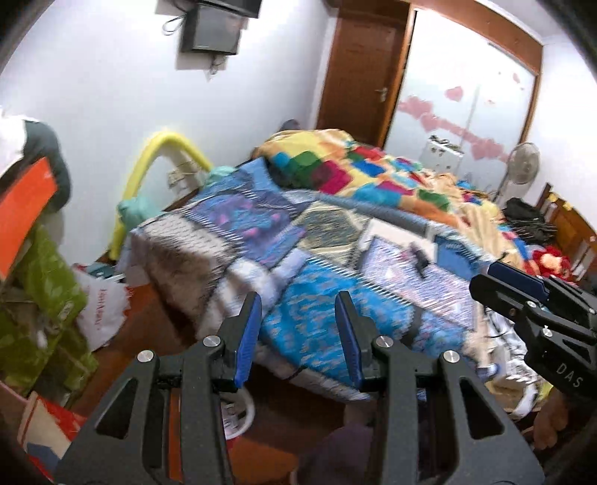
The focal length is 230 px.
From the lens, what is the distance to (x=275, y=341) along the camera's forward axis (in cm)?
37.8

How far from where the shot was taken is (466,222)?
72.9 centimetres

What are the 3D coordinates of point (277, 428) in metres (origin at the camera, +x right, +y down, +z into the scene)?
(-0.068, 0.572, 0.521)

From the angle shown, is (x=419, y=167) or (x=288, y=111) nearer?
(x=419, y=167)

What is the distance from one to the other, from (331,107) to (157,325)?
289.5 cm

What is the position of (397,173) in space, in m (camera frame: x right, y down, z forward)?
(0.456, -0.312, 0.967)

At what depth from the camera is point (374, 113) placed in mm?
2387

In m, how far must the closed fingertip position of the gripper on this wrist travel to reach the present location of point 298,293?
0.28

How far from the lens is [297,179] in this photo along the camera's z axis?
82.6 cm

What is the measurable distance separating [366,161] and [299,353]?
0.88m

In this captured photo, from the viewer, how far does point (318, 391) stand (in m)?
0.39

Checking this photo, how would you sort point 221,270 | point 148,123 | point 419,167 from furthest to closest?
point 419,167 > point 148,123 > point 221,270

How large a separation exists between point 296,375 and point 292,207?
0.40 metres

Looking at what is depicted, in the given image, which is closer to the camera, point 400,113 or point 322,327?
point 322,327

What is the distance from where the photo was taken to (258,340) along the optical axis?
40.3 centimetres

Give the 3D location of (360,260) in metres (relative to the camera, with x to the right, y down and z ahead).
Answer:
(0.134, 0.045, 0.488)

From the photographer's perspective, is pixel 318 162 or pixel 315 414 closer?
pixel 315 414

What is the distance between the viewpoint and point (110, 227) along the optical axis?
0.79 meters

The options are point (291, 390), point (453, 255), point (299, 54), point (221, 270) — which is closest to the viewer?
point (221, 270)

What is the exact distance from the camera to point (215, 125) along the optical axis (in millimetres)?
1247

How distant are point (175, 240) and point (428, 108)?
89.56 inches

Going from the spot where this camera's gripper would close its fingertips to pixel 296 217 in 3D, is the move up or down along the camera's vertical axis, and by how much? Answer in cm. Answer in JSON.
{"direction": "up", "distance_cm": 9.4}

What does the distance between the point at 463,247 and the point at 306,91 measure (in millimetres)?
2478

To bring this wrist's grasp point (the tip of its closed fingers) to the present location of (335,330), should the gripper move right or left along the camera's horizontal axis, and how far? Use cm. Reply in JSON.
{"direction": "right", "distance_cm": 6.6}

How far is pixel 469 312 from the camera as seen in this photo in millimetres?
403

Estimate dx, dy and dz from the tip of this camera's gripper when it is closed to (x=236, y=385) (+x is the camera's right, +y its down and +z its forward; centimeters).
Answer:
(-2.1, 1.5, -6.6)

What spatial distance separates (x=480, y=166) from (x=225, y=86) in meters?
2.37
